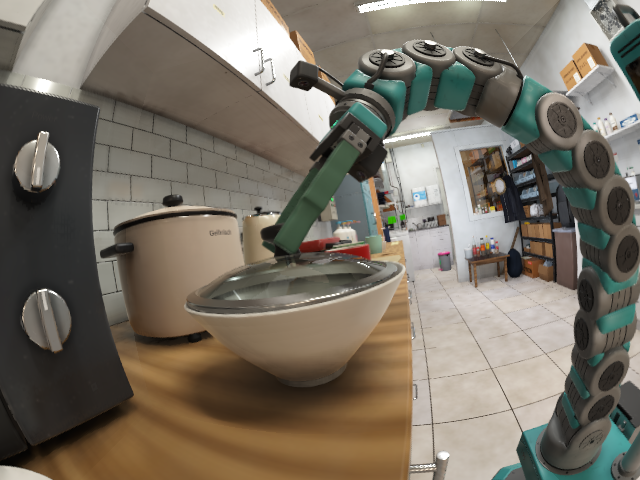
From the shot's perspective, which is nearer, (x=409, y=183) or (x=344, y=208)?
(x=344, y=208)

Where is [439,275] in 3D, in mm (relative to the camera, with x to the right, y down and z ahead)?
(2214, 658, 4189)

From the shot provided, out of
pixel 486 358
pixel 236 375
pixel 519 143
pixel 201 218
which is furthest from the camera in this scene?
pixel 519 143

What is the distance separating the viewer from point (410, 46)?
0.235 m

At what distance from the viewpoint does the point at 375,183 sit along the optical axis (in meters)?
4.188

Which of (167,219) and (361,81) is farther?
(167,219)

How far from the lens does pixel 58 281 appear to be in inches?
3.96

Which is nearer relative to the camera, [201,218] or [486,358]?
[201,218]

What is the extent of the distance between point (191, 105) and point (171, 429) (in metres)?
0.809

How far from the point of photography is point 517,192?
9.164 feet

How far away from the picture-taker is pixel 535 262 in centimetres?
247.8

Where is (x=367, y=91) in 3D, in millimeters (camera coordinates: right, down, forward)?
(48, -151, 218)

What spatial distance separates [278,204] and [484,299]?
2.589 metres

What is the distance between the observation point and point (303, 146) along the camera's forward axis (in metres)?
1.196

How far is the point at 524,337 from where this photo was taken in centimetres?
136.0

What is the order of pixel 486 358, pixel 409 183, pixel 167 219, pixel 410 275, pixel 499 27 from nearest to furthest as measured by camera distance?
1. pixel 167 219
2. pixel 486 358
3. pixel 499 27
4. pixel 410 275
5. pixel 409 183

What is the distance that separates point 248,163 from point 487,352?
198.6cm

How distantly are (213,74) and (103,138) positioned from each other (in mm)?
339

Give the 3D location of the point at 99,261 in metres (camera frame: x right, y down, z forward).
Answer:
(-0.510, 0.050, 0.410)

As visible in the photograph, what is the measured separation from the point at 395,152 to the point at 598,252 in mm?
6133

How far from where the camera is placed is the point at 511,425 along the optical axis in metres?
0.678

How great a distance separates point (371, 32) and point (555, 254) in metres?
3.281

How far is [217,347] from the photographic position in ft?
0.937
